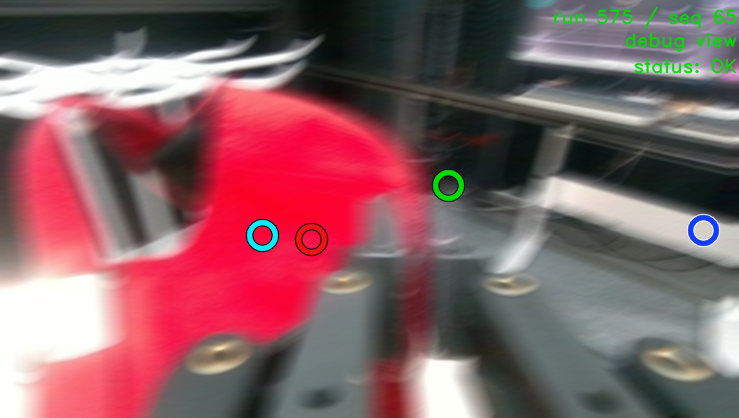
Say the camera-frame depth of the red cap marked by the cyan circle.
14 centimeters
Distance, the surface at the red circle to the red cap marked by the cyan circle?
2 centimeters
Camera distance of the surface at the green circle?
227 centimeters
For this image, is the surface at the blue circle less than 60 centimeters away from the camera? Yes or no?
no
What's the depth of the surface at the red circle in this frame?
14 centimeters
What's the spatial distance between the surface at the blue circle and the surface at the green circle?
119 centimeters
